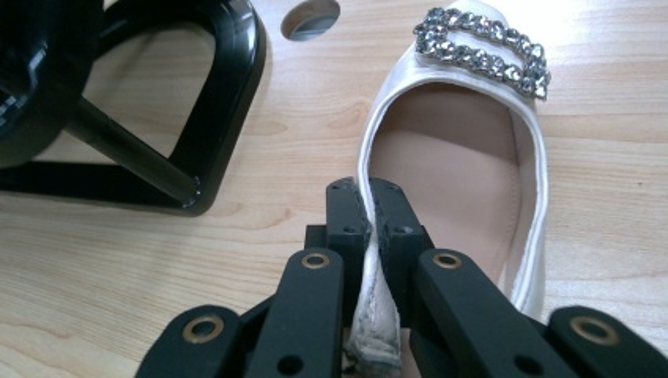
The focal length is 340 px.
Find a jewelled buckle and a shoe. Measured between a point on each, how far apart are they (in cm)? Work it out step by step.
Jewelled buckle: at (526, 79), depth ≈ 11.7 cm
Shoe: at (452, 139), depth ≈ 16.3 cm
Gap across the image ≈ 1.7 cm
Depth gap = 16.3 - 11.7 = 4.6 cm
Distance = √(gap across the image² + depth gap²) = √(1.7² + 4.6²) = 4.9 cm
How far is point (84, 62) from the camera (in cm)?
13.5
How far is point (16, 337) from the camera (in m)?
0.215
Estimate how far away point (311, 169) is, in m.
0.203
